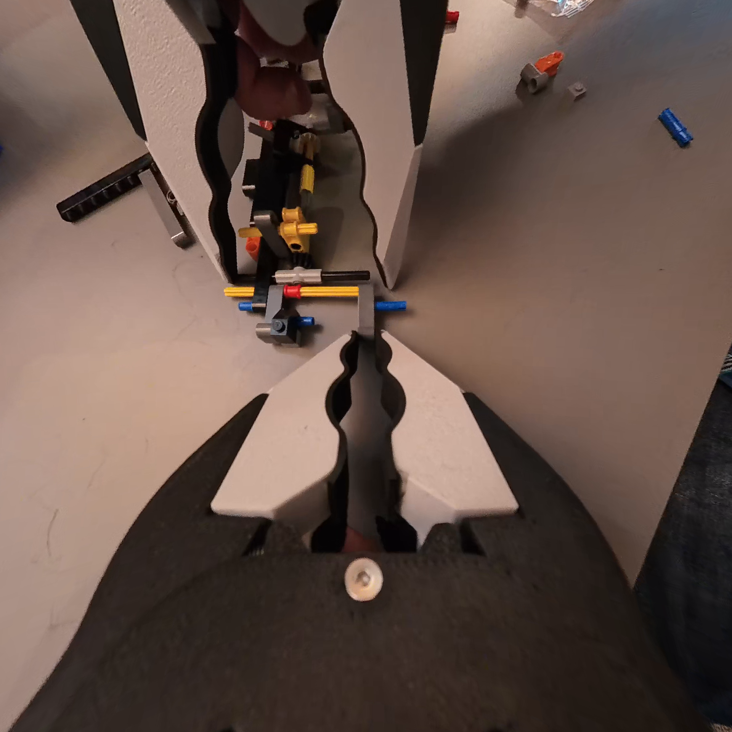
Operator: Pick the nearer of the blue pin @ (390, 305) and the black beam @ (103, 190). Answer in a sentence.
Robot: Between the black beam @ (103, 190) and the blue pin @ (390, 305), the nearer to the camera turns out to be the blue pin.
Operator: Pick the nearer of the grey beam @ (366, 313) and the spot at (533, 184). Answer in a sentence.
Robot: Between the spot at (533, 184) and the grey beam @ (366, 313), the nearer to the camera turns out to be the grey beam @ (366, 313).
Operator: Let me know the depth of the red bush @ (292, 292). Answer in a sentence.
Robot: The red bush @ (292, 292) appears at a camera distance of 15.5 centimeters.
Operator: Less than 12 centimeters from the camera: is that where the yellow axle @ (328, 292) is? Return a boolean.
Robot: false
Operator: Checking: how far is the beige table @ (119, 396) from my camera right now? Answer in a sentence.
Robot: Along the camera's viewing axis, the beige table @ (119, 396) is 15.7 centimeters out.
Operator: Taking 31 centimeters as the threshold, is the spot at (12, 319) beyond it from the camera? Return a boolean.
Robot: false
